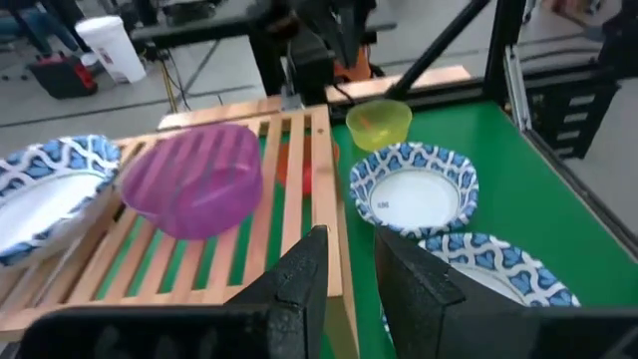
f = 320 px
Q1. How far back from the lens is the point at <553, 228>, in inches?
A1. 16.0 inches

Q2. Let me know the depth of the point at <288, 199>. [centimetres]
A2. 28.7 centimetres

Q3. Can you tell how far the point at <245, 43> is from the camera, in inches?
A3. 138.4 inches

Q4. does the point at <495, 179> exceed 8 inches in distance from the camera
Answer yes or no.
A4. Yes

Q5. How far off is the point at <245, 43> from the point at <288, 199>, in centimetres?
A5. 366.7 centimetres

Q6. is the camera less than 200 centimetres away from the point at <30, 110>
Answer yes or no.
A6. No

